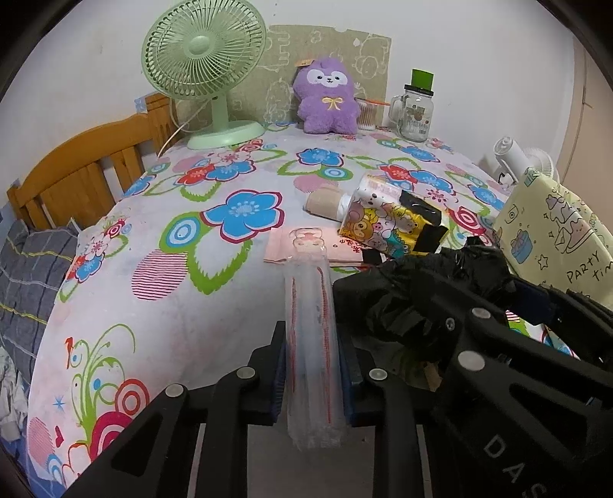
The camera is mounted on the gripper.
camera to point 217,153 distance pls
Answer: 14.1 inches.
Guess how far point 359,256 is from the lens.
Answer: 6.9 inches.
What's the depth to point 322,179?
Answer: 11.0 inches.
